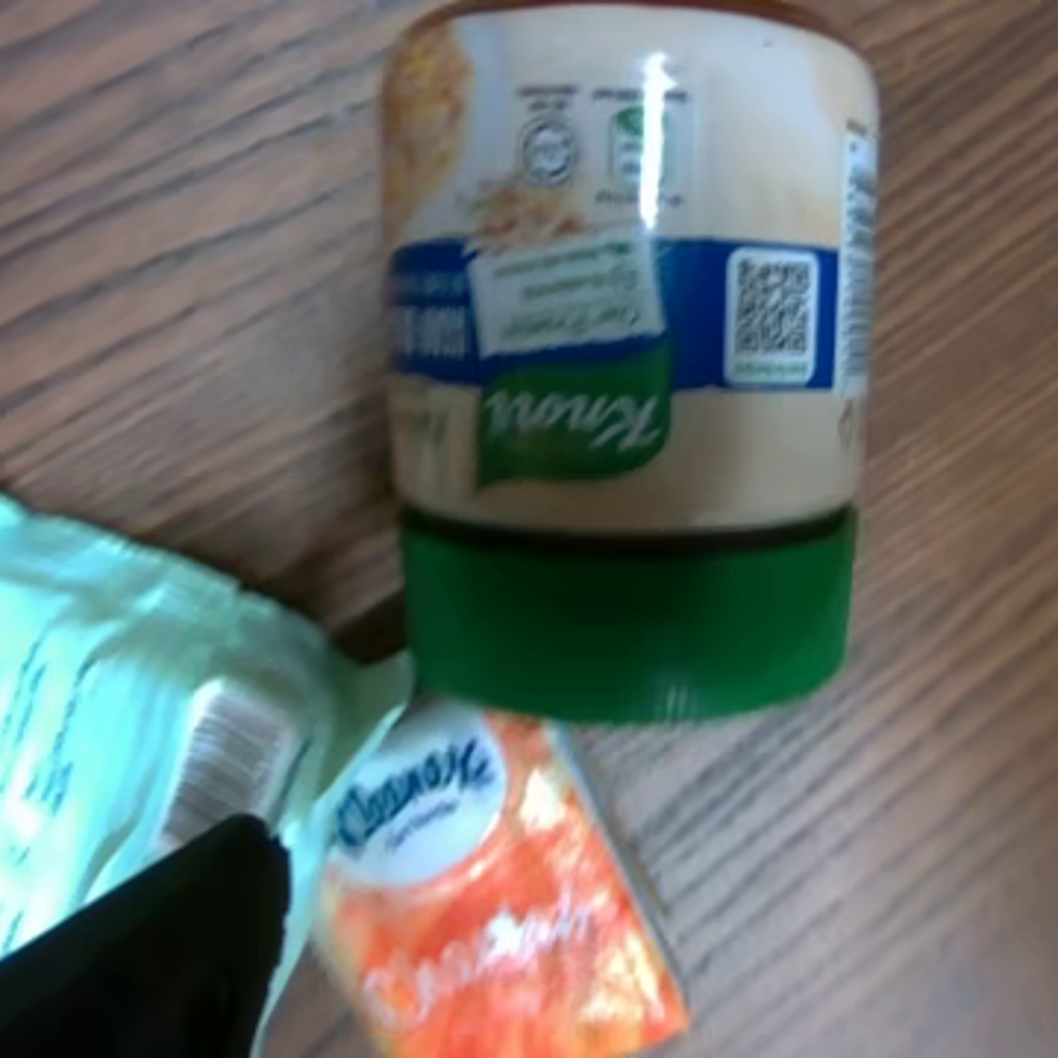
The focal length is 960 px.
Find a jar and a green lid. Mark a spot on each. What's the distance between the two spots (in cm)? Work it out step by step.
Jar: pixel (636, 142), depth ≈ 10.2 cm
Green lid: pixel (589, 633), depth ≈ 11.2 cm
Gap in the image plane ≈ 5.4 cm
Depth gap = 11.2 - 10.2 = 1.0 cm
Total distance = √(gap in the image plane² + depth gap²) = √(5.4² + 1.0²) = 5.5 cm
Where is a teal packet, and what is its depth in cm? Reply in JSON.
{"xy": [92, 703], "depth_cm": 14.3}
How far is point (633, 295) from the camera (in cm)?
10.4
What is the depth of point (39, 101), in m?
0.14
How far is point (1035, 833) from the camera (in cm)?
21.8
